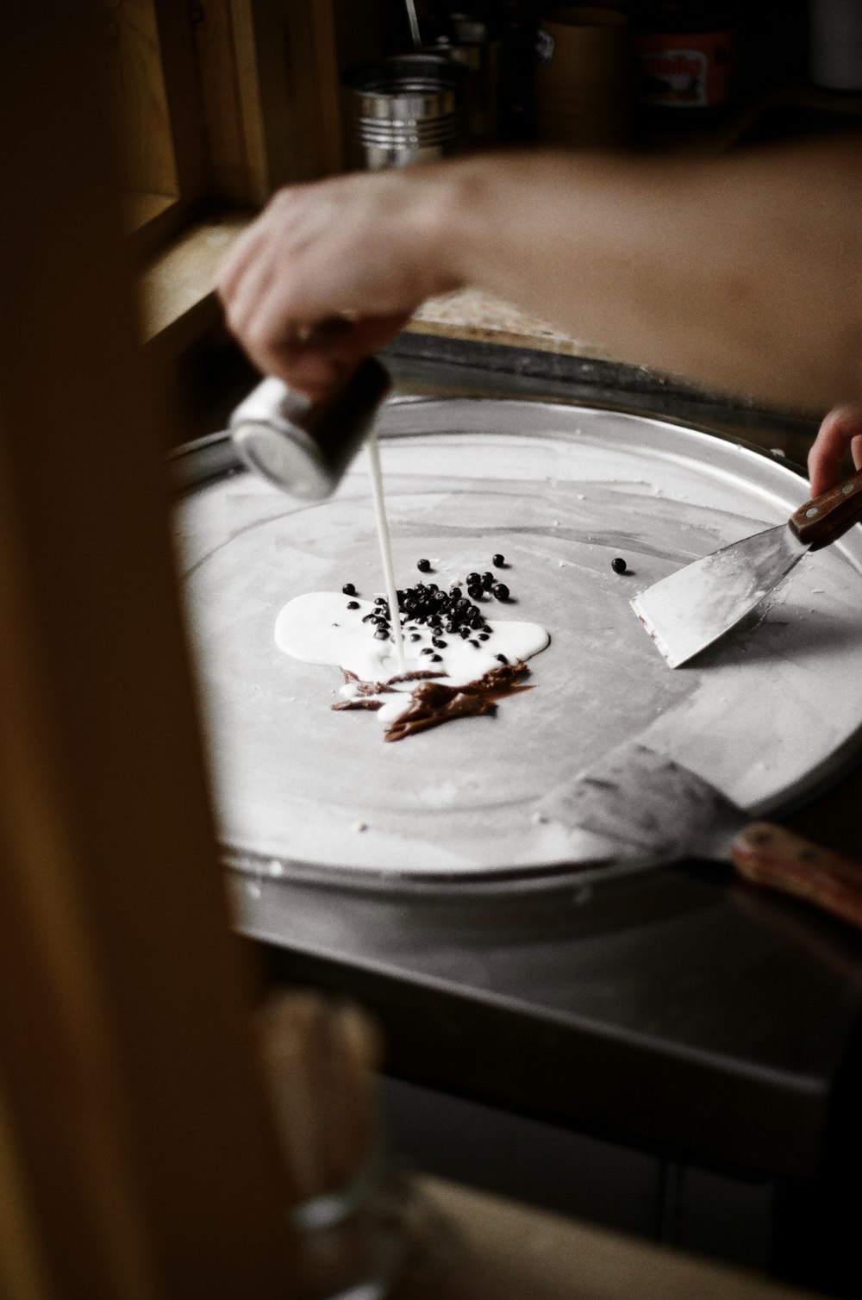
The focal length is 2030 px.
The depth of the stream of liquid at [386, 544] is 1066 mm.
The depth at the metal tin can at [307, 430] is 877 mm.
Out of point [709, 227] and the white batter puddle at [406, 636], closest to the camera is point [709, 227].
